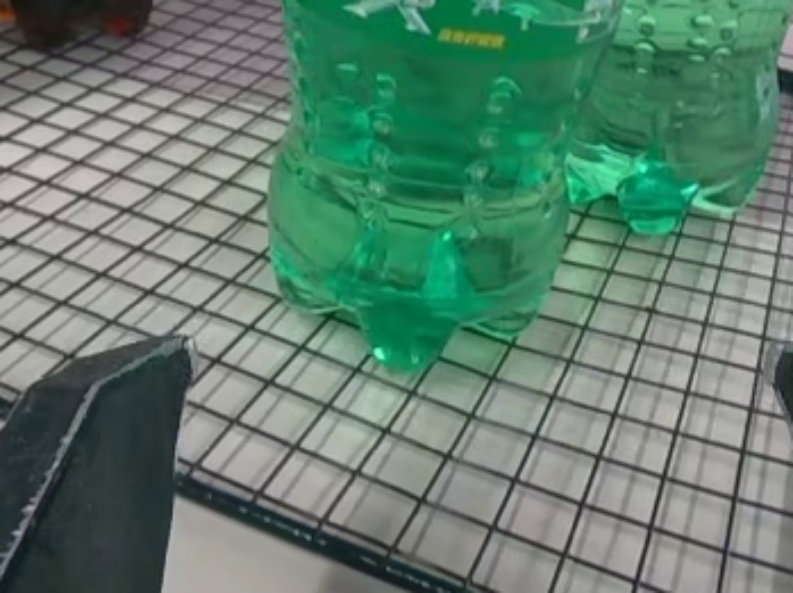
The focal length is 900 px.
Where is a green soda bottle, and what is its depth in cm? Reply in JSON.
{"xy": [441, 19], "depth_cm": 14.6}
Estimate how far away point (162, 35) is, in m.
0.337
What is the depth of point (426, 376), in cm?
19.7
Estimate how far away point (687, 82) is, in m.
0.219
